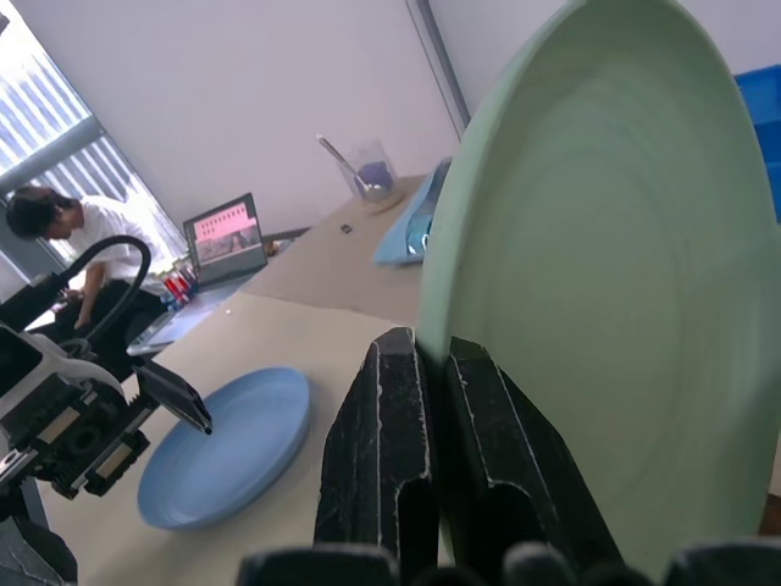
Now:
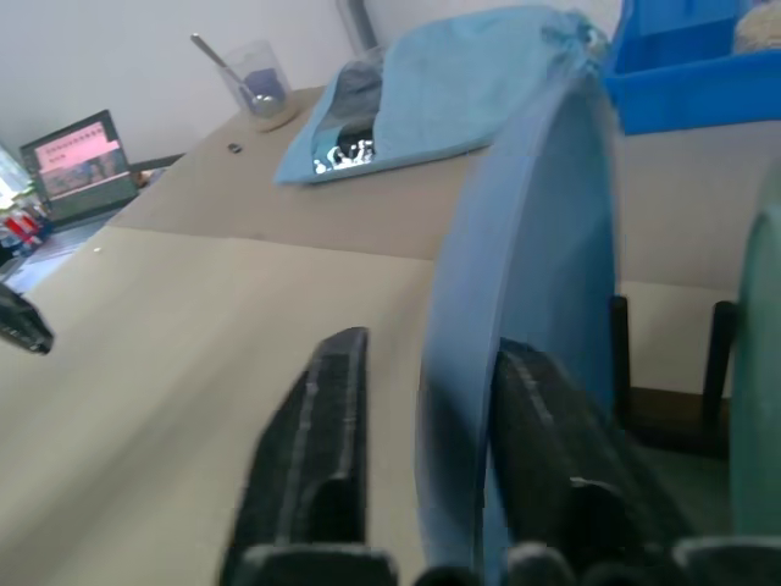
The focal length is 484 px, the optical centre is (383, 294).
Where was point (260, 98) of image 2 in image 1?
[370, 186]
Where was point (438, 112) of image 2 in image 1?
hidden
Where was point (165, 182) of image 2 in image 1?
[287, 257]
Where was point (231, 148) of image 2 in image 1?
[343, 228]
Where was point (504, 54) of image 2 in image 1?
hidden
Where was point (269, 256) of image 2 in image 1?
[361, 328]
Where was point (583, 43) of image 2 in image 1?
hidden
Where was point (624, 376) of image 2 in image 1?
hidden
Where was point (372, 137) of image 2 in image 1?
hidden
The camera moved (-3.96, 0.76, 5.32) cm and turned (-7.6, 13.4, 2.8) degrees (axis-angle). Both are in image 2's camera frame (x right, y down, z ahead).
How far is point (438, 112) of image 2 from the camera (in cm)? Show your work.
Same point in image 1: hidden, so can't triangulate
Estimated depth ≈ 51.6 cm
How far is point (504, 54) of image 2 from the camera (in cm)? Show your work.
Same point in image 1: hidden, so can't triangulate
Estimated depth ≈ 49.7 cm
